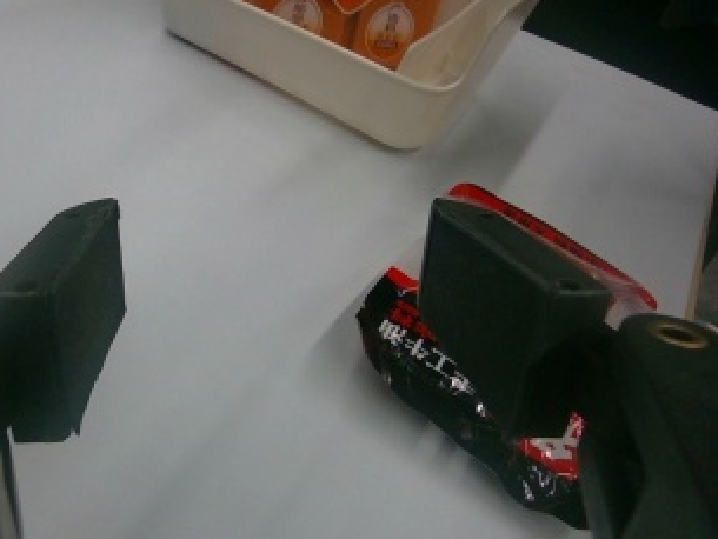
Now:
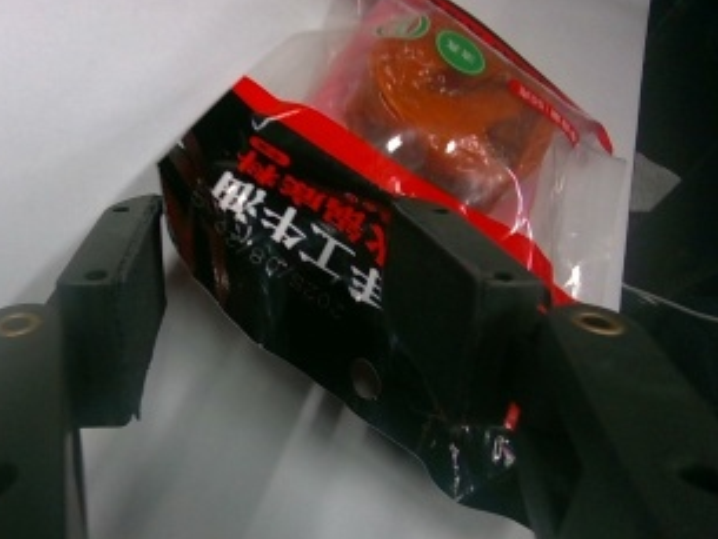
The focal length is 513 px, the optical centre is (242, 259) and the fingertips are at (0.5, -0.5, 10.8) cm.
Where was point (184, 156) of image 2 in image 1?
[365, 312]
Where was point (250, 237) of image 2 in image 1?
[399, 352]
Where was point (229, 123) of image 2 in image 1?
[386, 293]
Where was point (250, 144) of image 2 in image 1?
[397, 304]
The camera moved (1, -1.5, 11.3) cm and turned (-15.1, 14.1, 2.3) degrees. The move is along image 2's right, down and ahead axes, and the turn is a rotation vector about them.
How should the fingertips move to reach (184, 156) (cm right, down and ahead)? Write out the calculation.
Match in image 1: (365, 312)
Lens distortion: small
Without the rotation = (365, 312) rotated by (15.1, -14.1, -2.3) degrees = (236, 173)
Disparity in x = 236 − 184 = 52 px
Pixels from centre = 236 − 242 = -6 px
Depth = (focal length × move right − pixels from centre × move ahead) ÷ disparity = (513 × 1 − (-6) × 11.3) ÷ 52 = (513 − (-67.8)) ÷ 52 = 580.8 ÷ 52 = 11.2 cm
Right of the camera = (x − centre x) × depth ÷ focal length = (184 − 242) × 11.2 ÷ 513 = -1.3 cm
Down from the camera = (y − centre y) × depth ÷ focal length = (156 − 259) × 11.2 ÷ 513 = -2.2 cm
From the fingertips = (right, down, depth) − fingertips = (-1.3, -2.2, 11.2) − (0.5, -0.5, 10.8) = (-1.8, -1.7, 0.4) cm
Would the fingertips close on that exact spot? maybe
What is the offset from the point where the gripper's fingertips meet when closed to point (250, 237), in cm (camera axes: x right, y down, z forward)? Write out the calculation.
Match in image 1: (399, 352)
Lens distortion: small, but the point shifts too little to triangulate reliably
Estimated depth ≈ 10.7 cm
Right of the camera = (x − centre x) × depth ÷ focal length = (250 − 242) × 10.7 ÷ 513 = 0.2 cm
Down from the camera = (y − centre y) × depth ÷ focal length = (237 − 259) × 10.7 ÷ 513 = -0.5 cm
From the fingertips = (right, down, depth) − fingertips = (0.2, -0.5, 10.7) − (0.5, -0.5, 10.8) = (-0.3, 0.0, -0.1) cm
Would the fingertips close on that exact spot? yes
